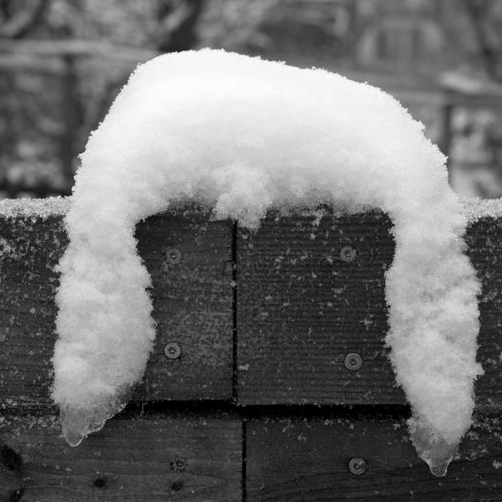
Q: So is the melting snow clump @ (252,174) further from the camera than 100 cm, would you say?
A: No.
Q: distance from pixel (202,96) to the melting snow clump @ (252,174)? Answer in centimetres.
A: 5.5 cm.
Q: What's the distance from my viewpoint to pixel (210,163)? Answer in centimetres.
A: 56.9 cm.
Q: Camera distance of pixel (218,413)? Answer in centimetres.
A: 59.3 cm.
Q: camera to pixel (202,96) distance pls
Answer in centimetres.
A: 58.7 cm.
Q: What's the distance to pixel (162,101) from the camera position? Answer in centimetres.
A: 59.0 cm.
